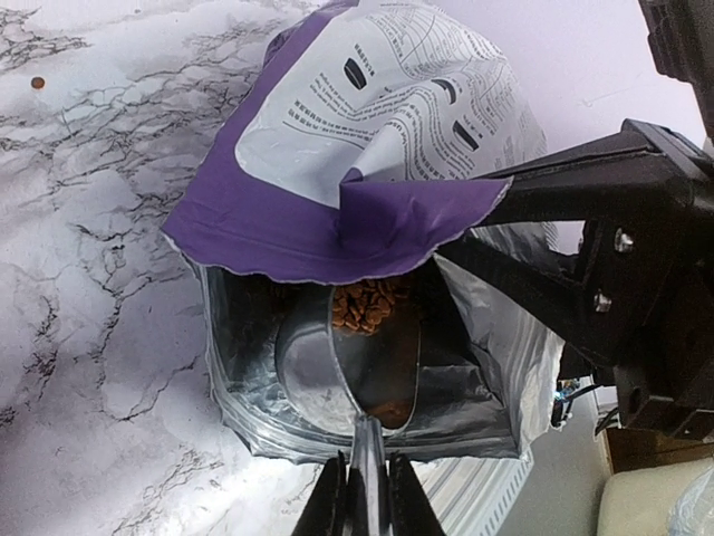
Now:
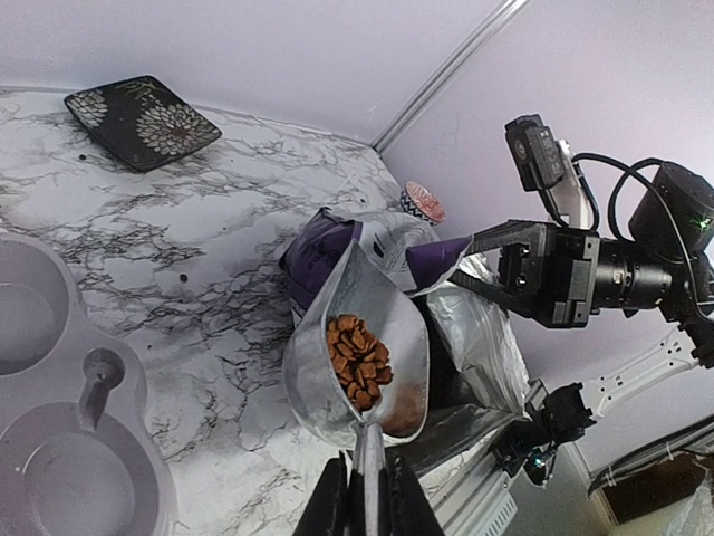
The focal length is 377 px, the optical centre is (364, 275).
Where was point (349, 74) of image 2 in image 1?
out of view
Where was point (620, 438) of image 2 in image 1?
hidden
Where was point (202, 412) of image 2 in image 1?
[29, 344]
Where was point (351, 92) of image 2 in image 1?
out of view
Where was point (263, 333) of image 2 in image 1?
[171, 177]
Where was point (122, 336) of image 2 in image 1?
out of view
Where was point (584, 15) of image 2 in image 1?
out of view
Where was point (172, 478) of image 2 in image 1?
out of view
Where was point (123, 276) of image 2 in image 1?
out of view
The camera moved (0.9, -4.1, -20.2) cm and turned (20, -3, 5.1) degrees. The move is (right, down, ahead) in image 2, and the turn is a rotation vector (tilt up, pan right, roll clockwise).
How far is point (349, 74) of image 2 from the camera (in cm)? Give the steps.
In image 1: out of view, so can't triangulate
Estimated depth ≈ 73.8 cm
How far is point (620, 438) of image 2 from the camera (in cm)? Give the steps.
In image 1: hidden, so can't triangulate
Estimated depth ≈ 64.4 cm
